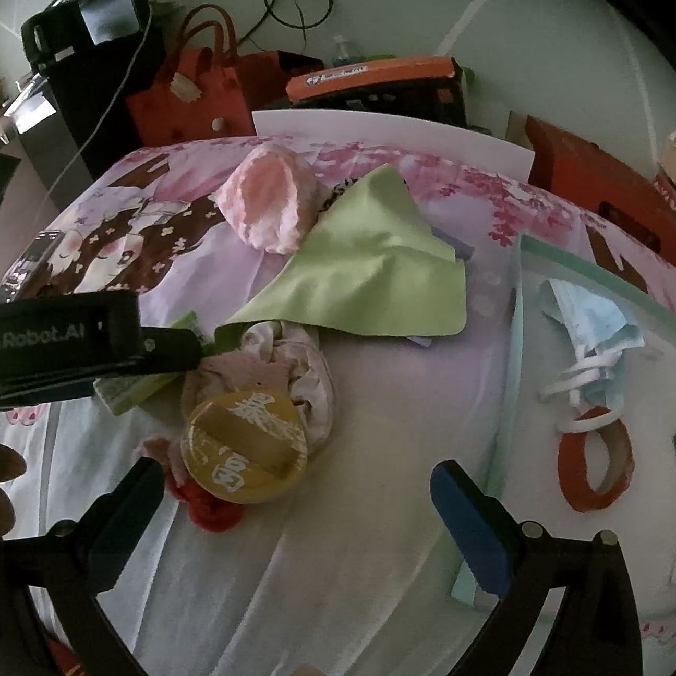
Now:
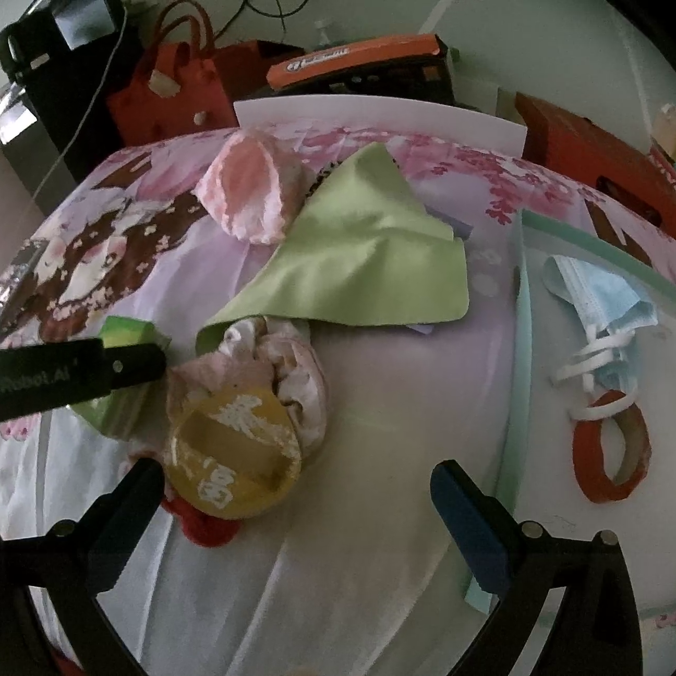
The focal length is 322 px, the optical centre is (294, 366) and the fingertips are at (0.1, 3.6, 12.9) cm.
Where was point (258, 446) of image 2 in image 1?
[270, 439]
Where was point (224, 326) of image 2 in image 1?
[239, 328]
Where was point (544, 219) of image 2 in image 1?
[543, 244]
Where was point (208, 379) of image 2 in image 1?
[230, 375]
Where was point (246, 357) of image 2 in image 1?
[266, 358]
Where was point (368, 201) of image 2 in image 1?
[378, 220]
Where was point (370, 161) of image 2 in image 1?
[382, 182]
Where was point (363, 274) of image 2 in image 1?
[370, 288]
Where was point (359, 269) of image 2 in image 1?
[366, 283]
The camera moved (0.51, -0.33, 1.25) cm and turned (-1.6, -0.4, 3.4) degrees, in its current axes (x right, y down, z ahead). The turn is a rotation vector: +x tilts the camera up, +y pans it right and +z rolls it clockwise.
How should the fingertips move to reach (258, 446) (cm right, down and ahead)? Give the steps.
In image 1: (270, 439)
Lens distortion: small
Corrected for the turn = (270, 439) rotated by (1.6, 0.4, -3.4) degrees = (276, 431)
Disparity in x = 276 - 258 = 18 px
Pixels from centre = 276 - 294 = -18 px
Depth = (focal length × move right - pixels from centre × move ahead) / disparity = (322 × 0.51 - (-18) × 1.25) / 18 = (164.22 - (-22.5)) / 18 = 186.72 / 18 = 10.4 cm
Right of the camera = (x - centre x) × depth / focal length = (258 - 294) × 10.4 / 322 = -1.2 cm
Down from the camera = (y - centre y) × depth / focal length = (446 - 366) × 10.4 / 322 = 2.6 cm
Offset = (right, down, depth) - fingertips = (-1.2, 2.6, 10.4) - (0.1, 3.6, 12.9) = (-1.3, -1.0, -2.5) cm
Would the fingertips close on that exact spot? maybe
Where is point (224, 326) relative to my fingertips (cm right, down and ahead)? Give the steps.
In image 1: (239, 328)
Lens distortion: small
Corrected for the turn = (239, 328) rotated by (1.6, 0.4, -3.4) degrees = (239, 322)
Disparity in x = 239 - 224 = 15 px
Pixels from centre = 239 - 294 = -55 px
Depth = (focal length × move right - pixels from centre × move ahead) / disparity = (322 × 0.51 - (-55) × 1.25) / 15 = (164.22 - (-68.75)) / 15 = 232.97 / 15 = 15.5 cm
Right of the camera ≈ -3.5 cm
Down from the camera ≈ -2.0 cm
Offset = (right, down, depth) - fingertips = (-3.5, -2.0, 15.5) - (0.1, 3.6, 12.9) = (-3.6, -5.6, 2.6) cm
Would the fingertips close on that exact spot? no
